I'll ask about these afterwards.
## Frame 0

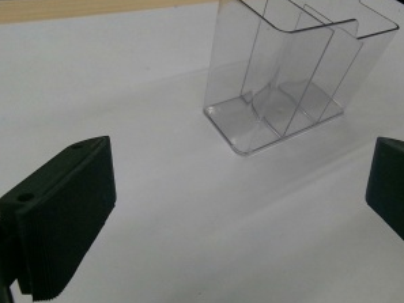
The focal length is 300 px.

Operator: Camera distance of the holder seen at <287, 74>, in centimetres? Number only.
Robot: 17.1
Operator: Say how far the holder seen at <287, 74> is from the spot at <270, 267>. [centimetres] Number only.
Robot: 11.5
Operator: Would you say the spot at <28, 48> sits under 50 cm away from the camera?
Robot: yes
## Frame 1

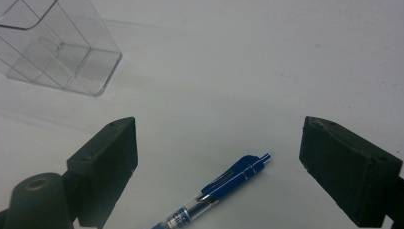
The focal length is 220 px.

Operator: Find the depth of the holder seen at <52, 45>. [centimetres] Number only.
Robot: 15.5
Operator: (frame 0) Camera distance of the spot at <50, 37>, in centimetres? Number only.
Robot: 29.6
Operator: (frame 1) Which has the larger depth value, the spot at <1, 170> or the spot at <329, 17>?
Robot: spot at <329, 17>
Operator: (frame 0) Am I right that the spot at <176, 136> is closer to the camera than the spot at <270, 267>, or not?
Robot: no
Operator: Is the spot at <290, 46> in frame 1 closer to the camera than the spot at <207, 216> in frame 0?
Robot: no
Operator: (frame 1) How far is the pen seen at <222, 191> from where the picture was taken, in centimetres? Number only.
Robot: 15.6
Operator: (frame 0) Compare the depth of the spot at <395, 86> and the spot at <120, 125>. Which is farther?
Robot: spot at <395, 86>
